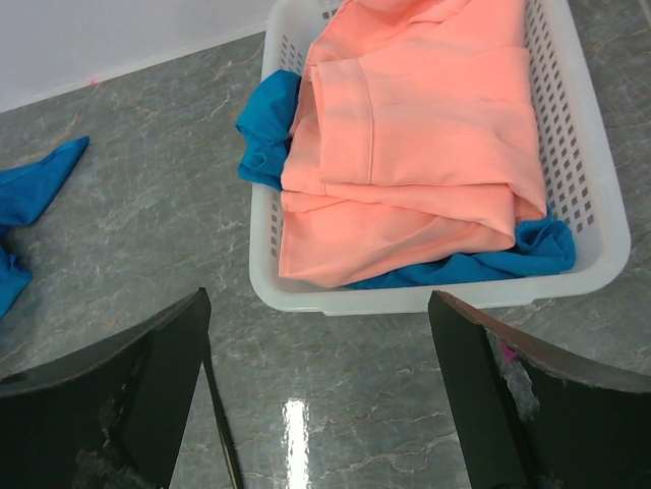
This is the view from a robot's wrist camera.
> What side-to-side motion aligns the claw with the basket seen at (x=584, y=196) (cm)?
Right 18.7 centimeters.
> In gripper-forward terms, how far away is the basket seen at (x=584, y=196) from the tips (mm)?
About 124 millimeters.
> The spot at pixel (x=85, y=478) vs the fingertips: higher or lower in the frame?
Lower.
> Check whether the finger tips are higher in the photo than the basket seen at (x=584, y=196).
No.
